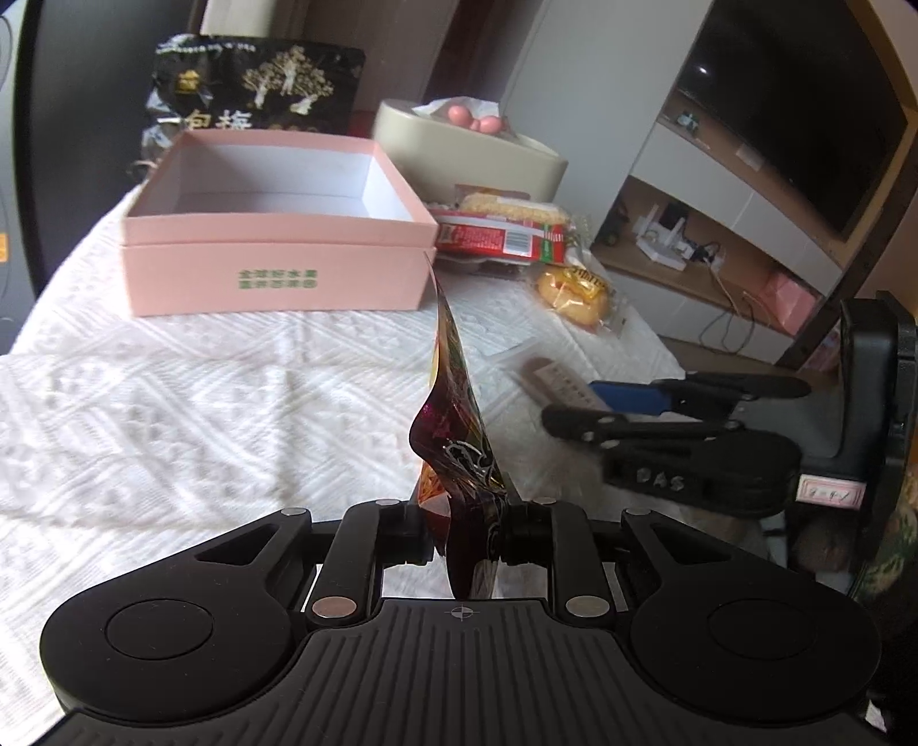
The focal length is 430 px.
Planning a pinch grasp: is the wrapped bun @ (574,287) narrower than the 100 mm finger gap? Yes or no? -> yes
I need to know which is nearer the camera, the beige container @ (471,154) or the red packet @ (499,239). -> The closer one is the red packet.
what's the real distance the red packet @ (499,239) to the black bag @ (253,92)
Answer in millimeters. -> Somewhere around 304 mm.
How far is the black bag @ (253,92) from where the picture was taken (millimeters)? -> Looks like 332 mm.
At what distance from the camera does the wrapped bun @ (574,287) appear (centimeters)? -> Estimated at 35.0 cm.
